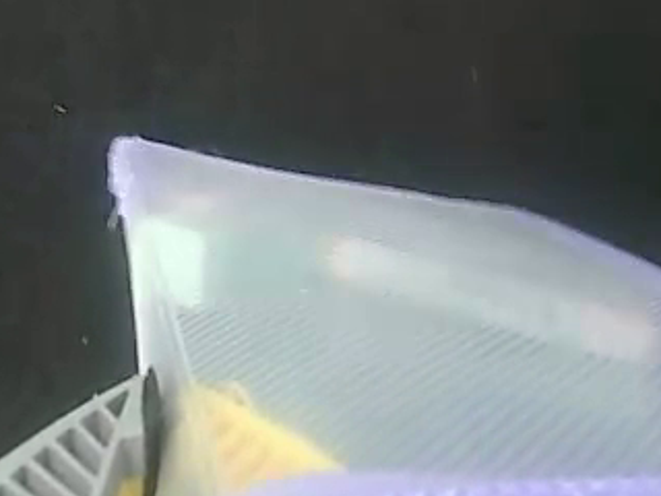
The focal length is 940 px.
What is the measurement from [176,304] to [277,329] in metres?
0.02

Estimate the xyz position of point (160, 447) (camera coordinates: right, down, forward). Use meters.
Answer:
(-0.024, 0.028, 0.132)

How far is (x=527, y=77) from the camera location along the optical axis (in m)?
0.30

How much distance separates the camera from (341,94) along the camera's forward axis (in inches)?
11.43

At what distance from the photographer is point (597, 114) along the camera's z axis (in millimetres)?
304

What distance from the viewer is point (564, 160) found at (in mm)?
302

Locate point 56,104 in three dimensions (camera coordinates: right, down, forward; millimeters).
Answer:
(-82, -43, 275)

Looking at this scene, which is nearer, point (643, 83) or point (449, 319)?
point (449, 319)

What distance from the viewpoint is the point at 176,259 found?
217mm

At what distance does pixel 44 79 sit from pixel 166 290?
4.14 inches

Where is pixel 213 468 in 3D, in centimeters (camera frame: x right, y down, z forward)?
(-1.3, 2.5, 10.7)

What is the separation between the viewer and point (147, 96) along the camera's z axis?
0.28m

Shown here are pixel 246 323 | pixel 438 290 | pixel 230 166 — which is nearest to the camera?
pixel 246 323

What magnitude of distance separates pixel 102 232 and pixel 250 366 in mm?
112

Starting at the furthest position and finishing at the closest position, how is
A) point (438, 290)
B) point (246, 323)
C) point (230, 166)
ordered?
point (230, 166), point (438, 290), point (246, 323)

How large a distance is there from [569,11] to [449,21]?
39mm

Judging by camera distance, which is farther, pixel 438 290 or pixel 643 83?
pixel 643 83

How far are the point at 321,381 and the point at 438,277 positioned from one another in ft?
0.22

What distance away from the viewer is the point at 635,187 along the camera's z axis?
0.31 meters

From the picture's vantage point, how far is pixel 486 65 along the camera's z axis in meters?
0.30

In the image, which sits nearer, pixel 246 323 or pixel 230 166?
pixel 246 323

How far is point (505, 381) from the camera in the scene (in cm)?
20.2
